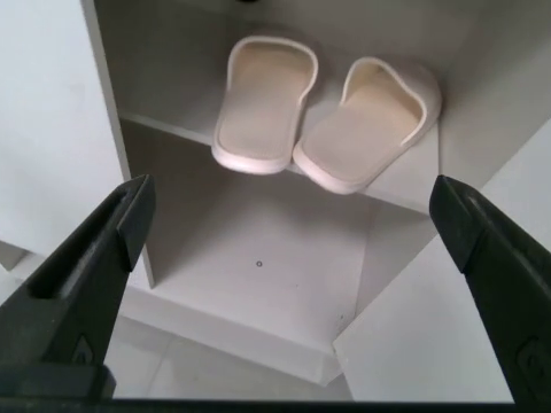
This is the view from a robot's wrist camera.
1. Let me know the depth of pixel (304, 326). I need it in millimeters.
522
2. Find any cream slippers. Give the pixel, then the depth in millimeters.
(358, 129), 381mm
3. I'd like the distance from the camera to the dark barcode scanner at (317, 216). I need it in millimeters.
not in the image
